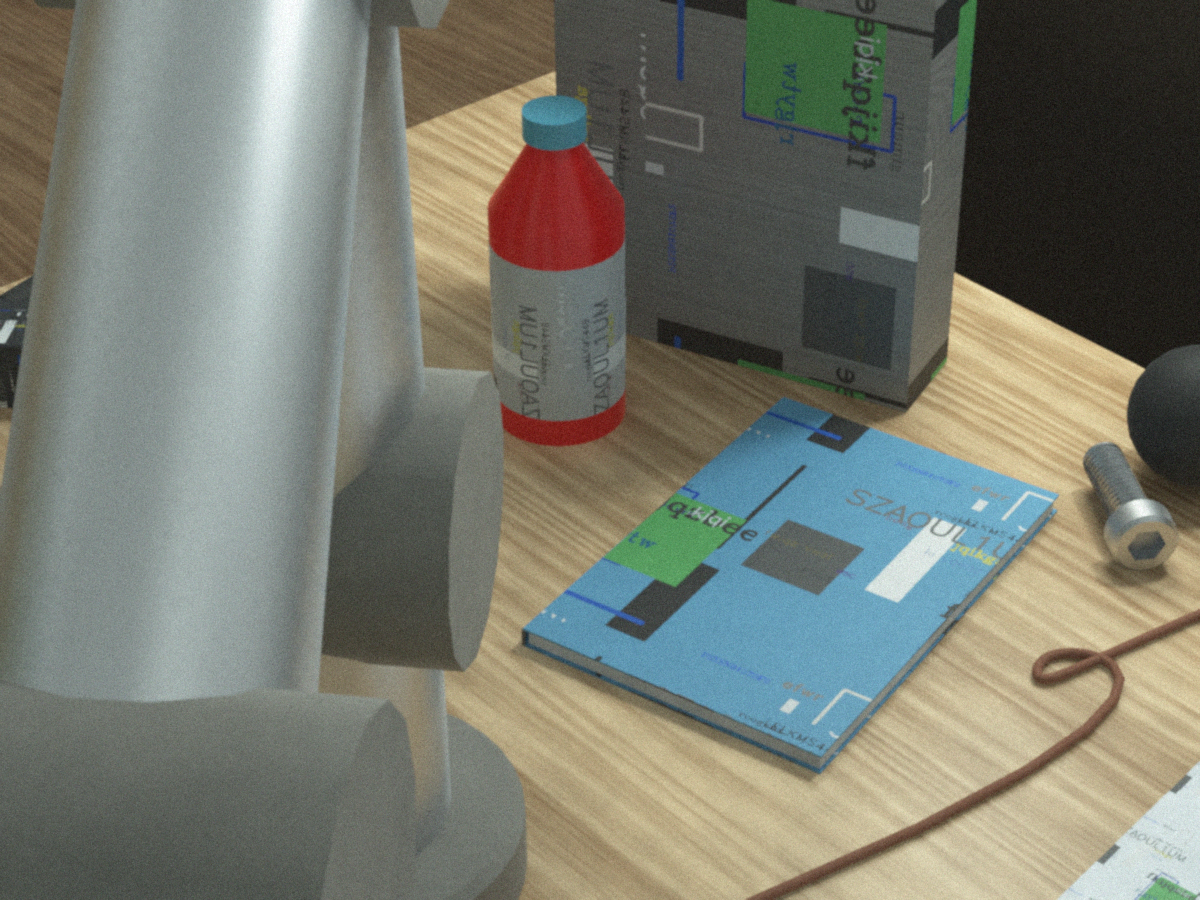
Prompt: What's the depth of the bottle seen at column 557, row 284 in this frame in cm? Answer in a sentence.
Response: The scene depth at the bottle seen at column 557, row 284 is 116.1 centimetres.

Prompt: What distance is pixel column 959, row 469 from the camera at in cm? Answer in a sentence.
Response: Along the camera's viewing axis, pixel column 959, row 469 is 117.7 centimetres out.

Prompt: For the bolt seen at column 1129, row 511 and pixel column 394, row 599, which is farther from the camera? Answer in a sentence.
Response: As for the bolt seen at column 1129, row 511 and pixel column 394, row 599, the farther away is the bolt seen at column 1129, row 511.

Prompt: distance camera pixel column 26, row 431
Measure in cm. Answer in a sentence.
Response: From the viewpoint of this photo, pixel column 26, row 431 is 59.0 centimetres away.

Prompt: What distance separates the book seen at column 794, row 581 from the camera in cm? Answer in a sentence.
Response: From the viewpoint of this photo, the book seen at column 794, row 581 is 110.7 centimetres away.

